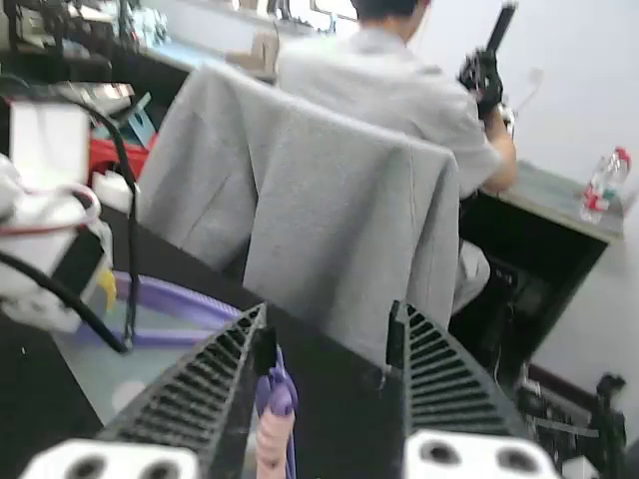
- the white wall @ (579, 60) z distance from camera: 1.51 m
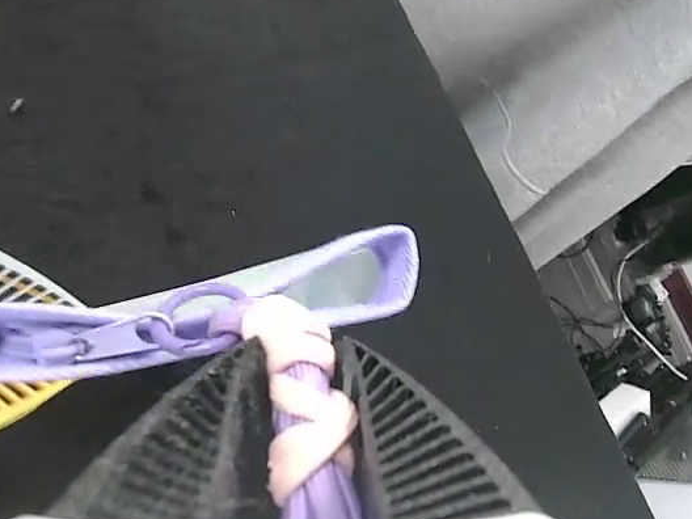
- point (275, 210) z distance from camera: 0.41 m
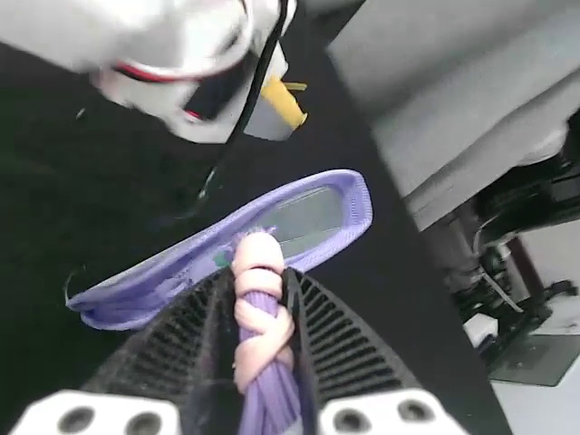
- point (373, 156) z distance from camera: 0.51 m
